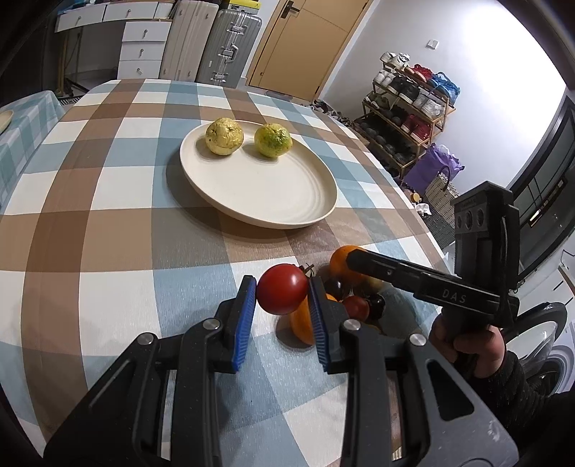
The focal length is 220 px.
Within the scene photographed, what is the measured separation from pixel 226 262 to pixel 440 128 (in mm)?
2050

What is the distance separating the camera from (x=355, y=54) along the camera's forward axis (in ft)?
7.23

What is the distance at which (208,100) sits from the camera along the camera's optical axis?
42.5 cm

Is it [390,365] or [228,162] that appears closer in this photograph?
[390,365]

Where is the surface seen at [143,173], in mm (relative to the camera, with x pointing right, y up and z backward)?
(-172, 65, -228)

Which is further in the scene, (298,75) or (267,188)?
(298,75)

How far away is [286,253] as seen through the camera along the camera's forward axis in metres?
0.24

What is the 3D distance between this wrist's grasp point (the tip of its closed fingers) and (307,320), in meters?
0.06

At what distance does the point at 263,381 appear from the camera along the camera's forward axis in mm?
146

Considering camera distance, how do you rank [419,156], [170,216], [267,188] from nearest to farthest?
1. [170,216]
2. [267,188]
3. [419,156]

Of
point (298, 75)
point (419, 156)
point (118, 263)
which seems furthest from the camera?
point (298, 75)

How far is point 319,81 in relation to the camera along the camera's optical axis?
264.4 centimetres

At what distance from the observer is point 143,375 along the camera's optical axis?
45mm

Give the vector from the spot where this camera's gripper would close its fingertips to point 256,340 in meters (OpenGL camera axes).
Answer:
(-0.022, -0.062, -0.038)

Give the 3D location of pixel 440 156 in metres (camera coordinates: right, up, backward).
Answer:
(1.186, 0.524, -1.294)

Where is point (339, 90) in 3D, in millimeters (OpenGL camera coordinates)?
(788, 1876, -2580)

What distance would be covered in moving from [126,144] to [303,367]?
35.3 cm

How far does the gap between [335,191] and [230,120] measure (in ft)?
0.58

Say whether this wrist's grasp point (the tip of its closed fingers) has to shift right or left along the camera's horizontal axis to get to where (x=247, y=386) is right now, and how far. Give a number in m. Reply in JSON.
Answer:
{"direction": "left", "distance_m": 0.027}

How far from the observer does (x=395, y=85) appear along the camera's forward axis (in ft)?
4.78

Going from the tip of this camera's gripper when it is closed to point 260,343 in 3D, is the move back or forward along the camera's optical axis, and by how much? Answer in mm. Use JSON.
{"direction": "forward", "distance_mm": 37}

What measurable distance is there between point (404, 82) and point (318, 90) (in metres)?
1.65

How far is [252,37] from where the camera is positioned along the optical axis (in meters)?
1.39

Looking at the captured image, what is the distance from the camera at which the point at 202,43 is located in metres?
1.31

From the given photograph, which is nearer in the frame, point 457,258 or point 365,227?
point 457,258

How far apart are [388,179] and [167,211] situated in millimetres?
528

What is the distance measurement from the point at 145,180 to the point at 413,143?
206.9cm
